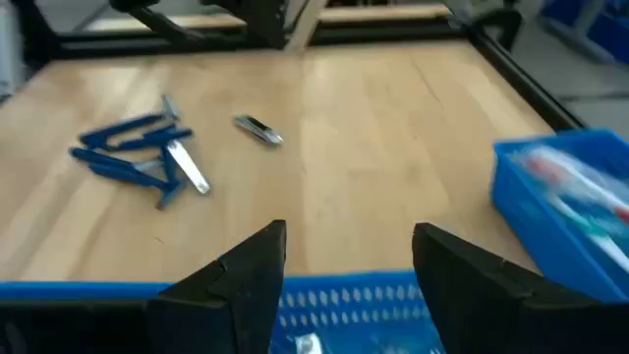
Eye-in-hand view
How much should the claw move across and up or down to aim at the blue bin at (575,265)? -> 16.2 cm right, then 7.2 cm down.
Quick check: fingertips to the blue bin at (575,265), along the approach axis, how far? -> 8.1 cm.
